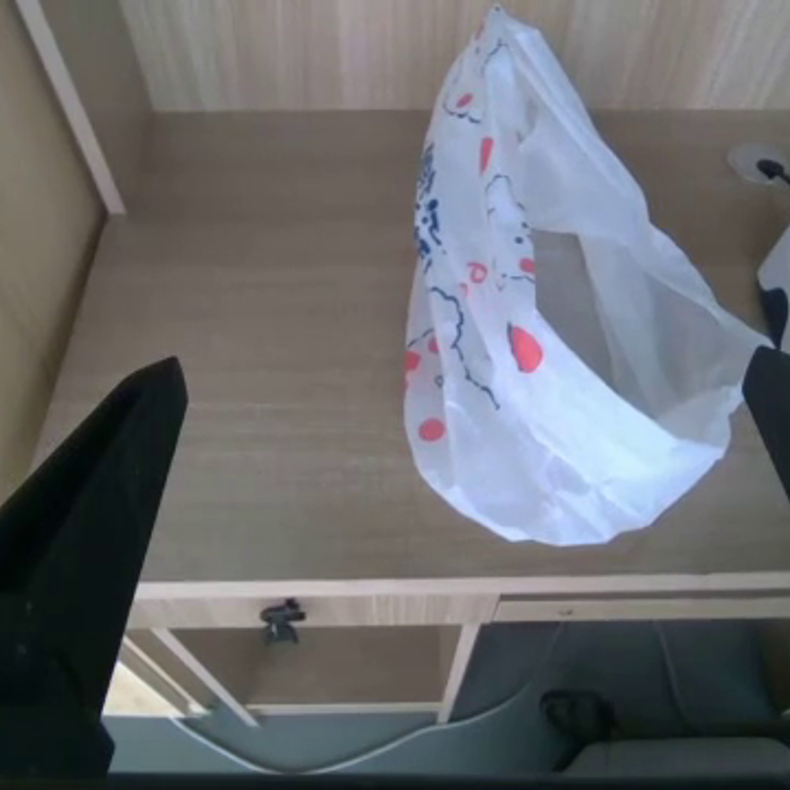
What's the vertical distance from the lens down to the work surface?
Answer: The camera is at 43.9 cm.
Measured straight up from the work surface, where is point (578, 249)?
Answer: It's 2.0 cm up.
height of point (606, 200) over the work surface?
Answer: It's 6.0 cm up.
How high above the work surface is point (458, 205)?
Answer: It's 11.7 cm up.
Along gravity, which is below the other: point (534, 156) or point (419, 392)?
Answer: Point (419, 392) is lower.
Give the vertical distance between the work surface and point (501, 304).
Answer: It's 12.8 cm up.
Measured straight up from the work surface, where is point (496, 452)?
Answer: Its height is 5.3 cm.
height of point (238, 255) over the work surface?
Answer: Its height is 0.0 cm.
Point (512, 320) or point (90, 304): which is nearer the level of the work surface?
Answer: Point (90, 304) is lower.
